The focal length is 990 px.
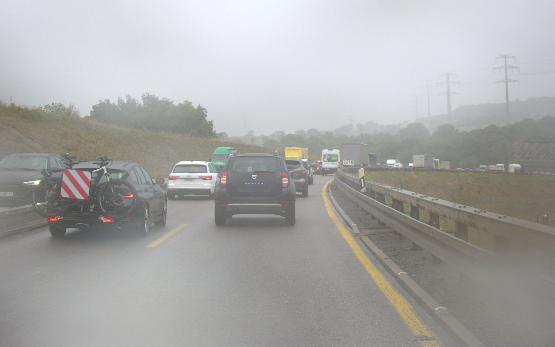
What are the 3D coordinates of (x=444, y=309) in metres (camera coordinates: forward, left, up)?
(9.56, -1.63, -1.33)

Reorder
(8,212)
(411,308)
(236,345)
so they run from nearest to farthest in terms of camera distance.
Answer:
(236,345), (411,308), (8,212)

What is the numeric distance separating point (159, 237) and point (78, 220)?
143 cm

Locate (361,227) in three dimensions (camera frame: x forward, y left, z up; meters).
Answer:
(20.68, -1.79, -1.19)

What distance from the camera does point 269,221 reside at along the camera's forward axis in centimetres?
2116

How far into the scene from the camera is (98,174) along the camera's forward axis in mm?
17055

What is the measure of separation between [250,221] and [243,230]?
25cm

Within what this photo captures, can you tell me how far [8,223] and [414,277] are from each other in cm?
771

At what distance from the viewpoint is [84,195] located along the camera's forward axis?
16965 mm

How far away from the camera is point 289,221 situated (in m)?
21.2

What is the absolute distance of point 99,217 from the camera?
17.0 metres

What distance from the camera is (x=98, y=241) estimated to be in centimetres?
1714

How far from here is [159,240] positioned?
56.3ft

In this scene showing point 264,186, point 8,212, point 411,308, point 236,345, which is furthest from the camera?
point 264,186

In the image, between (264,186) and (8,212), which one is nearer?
(8,212)

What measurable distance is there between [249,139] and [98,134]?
482 cm

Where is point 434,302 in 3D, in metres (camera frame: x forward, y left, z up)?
(9.92, -1.59, -1.32)

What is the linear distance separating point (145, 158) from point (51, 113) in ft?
5.78

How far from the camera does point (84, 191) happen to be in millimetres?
16966

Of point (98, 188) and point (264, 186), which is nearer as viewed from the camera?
point (98, 188)

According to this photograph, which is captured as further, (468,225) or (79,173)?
(79,173)

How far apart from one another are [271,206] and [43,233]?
573 centimetres

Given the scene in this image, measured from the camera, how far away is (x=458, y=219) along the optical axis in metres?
11.2
